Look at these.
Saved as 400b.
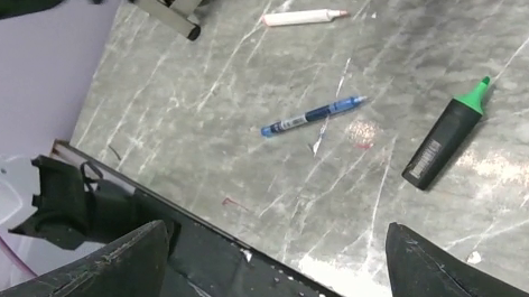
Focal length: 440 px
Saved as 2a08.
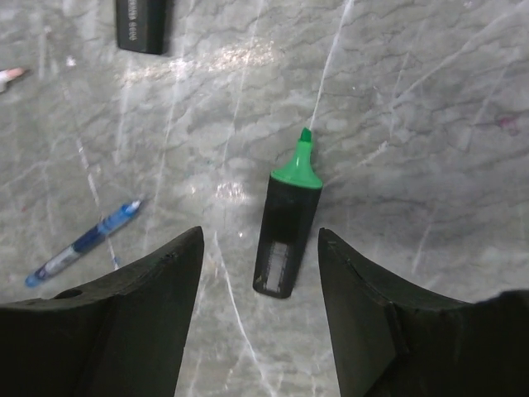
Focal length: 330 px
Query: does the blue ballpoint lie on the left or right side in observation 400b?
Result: Right
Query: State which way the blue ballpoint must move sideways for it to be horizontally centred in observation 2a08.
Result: Right
